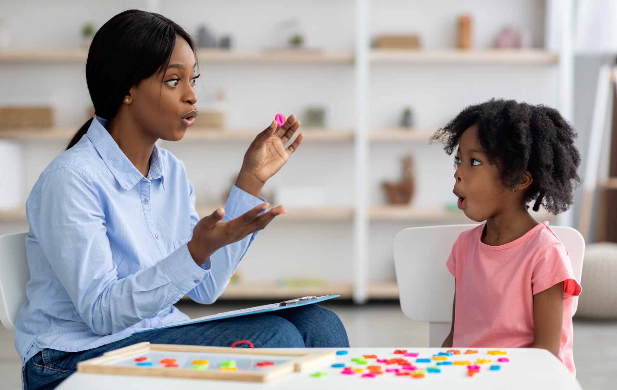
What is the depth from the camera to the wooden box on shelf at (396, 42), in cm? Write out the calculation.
Edge pixels: (372, 41), (420, 41)
Physical size across the line of sight ~ 17.6 cm
Apparent size = 420 - 372 = 48 px
Focal length ~ 1580 px
Depth = focal length * physical size / apparent size = 1580 * 17.6 / 48 = 579.3 cm
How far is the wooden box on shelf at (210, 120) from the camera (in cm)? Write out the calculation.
Edge pixels: (194, 119), (224, 120)
Physical size across the line of sight ~ 10.8 cm
Apparent size = sqrt((224 - 194)**2 + (120 - 119)**2) = 30 px
Depth = focal length * physical size / apparent size = 1580 * 10.8 / 30 = 568.8 cm
